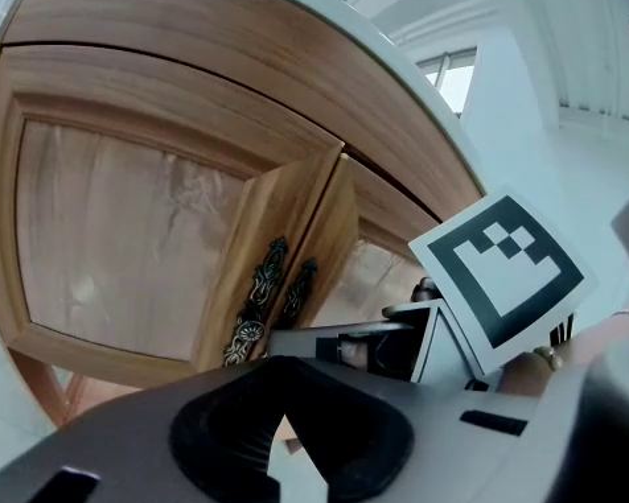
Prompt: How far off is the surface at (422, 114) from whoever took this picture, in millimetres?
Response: 143mm.

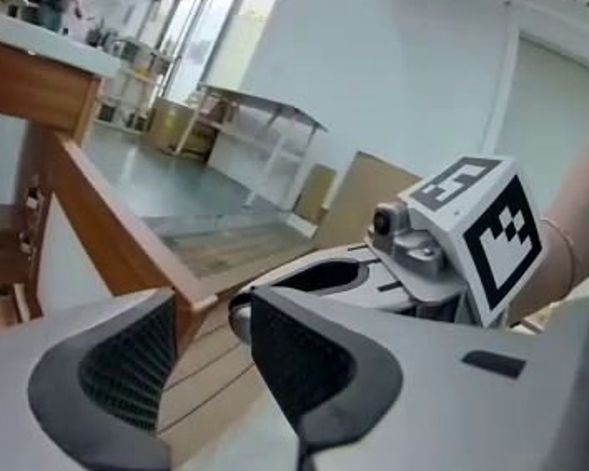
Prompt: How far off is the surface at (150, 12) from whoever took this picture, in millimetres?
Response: 2843mm.

